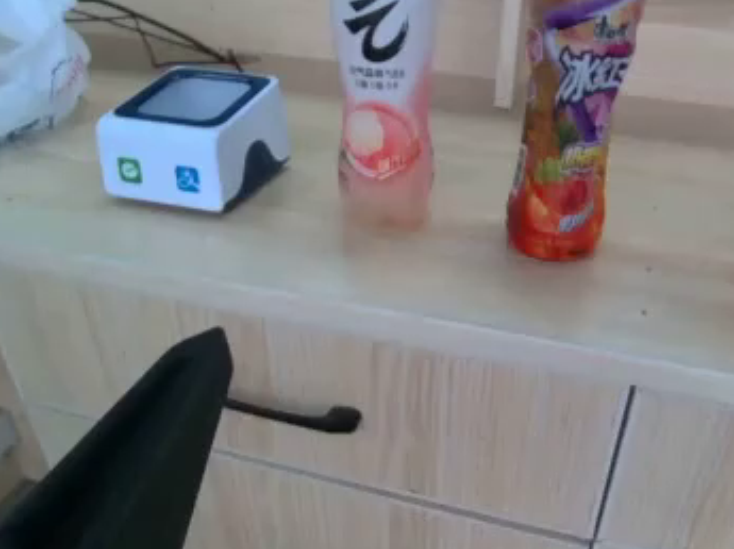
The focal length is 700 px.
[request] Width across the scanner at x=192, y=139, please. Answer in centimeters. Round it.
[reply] 14 cm
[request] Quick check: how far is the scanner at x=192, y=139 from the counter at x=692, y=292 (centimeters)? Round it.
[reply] 34 cm
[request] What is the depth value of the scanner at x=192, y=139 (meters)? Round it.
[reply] 0.47 m
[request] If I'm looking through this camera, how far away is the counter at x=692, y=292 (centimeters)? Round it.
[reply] 44 cm
